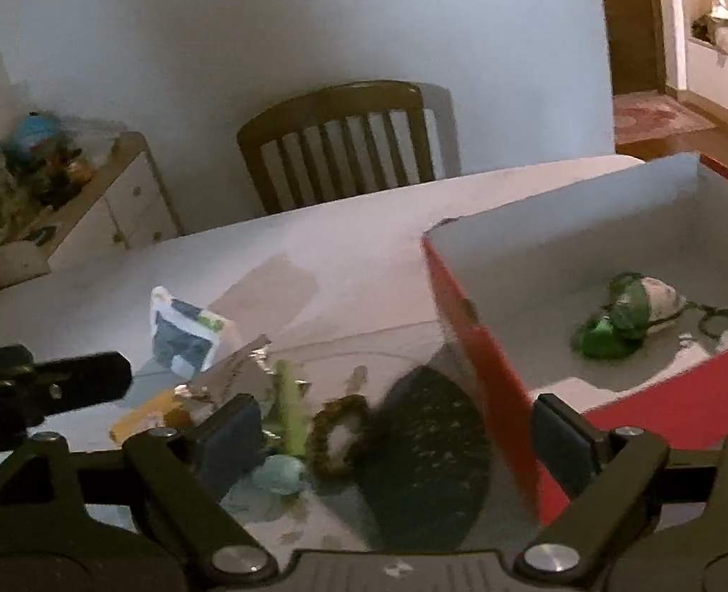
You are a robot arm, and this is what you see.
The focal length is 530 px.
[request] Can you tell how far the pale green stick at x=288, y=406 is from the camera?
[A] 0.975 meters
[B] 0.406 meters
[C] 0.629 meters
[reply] B
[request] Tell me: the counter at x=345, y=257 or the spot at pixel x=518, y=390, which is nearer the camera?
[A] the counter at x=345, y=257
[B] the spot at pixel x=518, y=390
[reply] B
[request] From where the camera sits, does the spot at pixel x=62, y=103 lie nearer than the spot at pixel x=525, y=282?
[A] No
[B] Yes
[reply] A
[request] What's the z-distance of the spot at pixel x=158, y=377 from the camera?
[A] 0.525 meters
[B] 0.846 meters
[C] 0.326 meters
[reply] A
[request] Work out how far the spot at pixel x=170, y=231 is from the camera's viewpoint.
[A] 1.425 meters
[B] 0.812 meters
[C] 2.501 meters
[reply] A
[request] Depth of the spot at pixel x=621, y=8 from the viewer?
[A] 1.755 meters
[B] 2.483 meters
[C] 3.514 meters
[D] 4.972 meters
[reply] B
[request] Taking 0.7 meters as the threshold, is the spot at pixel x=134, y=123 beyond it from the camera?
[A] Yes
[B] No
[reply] A
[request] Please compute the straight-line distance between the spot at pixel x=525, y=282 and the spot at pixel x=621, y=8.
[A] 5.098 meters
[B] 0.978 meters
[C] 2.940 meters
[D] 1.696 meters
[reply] C
